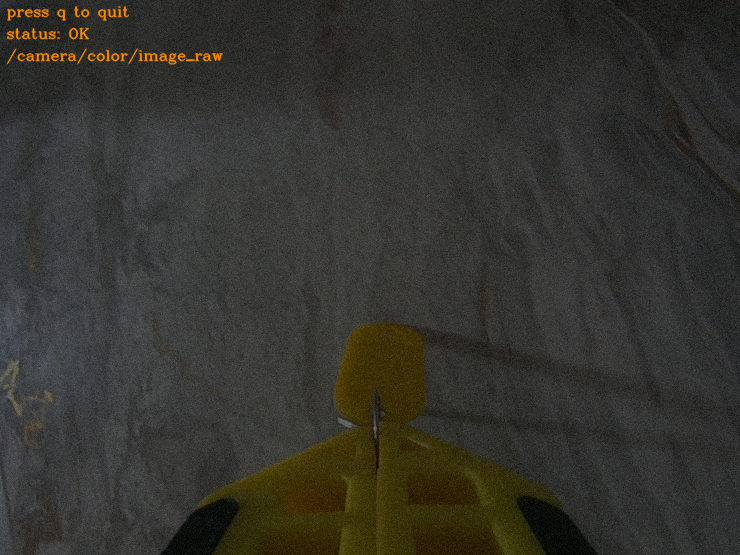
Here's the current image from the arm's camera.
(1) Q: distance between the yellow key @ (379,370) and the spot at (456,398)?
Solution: approx. 29 millimeters
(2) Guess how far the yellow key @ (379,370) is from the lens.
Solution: approx. 121 millimeters
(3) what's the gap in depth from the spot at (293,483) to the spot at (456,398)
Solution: approx. 63 millimeters
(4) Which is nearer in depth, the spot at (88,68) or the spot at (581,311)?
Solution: the spot at (581,311)
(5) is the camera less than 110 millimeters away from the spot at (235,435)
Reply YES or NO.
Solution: NO
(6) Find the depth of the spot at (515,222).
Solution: approx. 143 millimeters
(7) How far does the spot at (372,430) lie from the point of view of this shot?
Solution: approx. 88 millimeters
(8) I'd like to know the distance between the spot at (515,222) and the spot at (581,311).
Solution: approx. 34 millimeters
